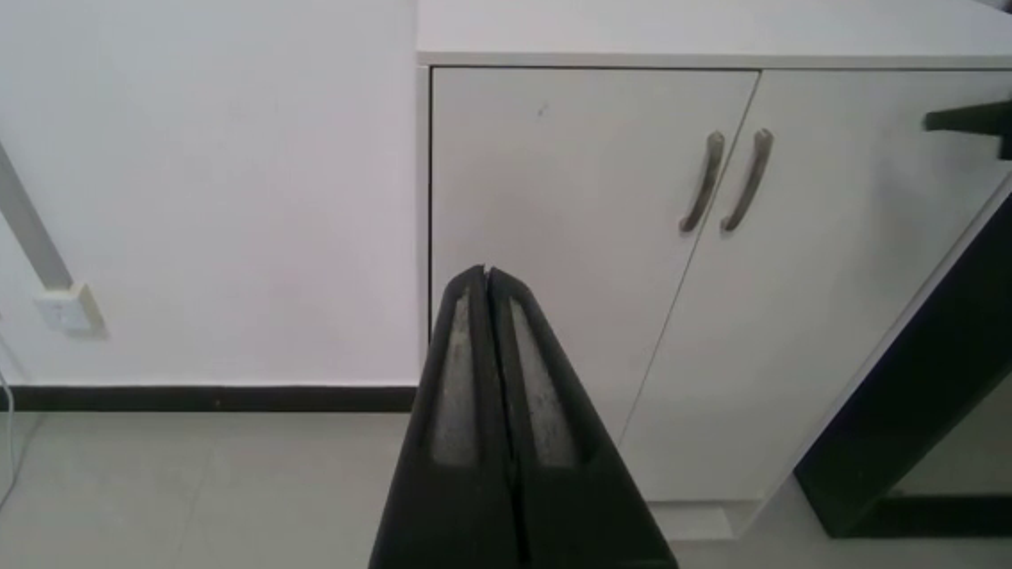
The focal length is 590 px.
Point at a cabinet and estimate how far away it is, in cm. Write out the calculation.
Pixel: (586, 234)
Endpoints: (429, 260), (950, 260)
Size in pixels = 950 − 429 = 521 px
True size ≈ 57.1 cm
Depth = focal length × true size ÷ size in pixels = 590 × 57.1 ÷ 521 = 64.7 cm
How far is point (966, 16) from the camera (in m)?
0.58
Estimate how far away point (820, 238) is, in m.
0.61
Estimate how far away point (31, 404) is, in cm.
125.0
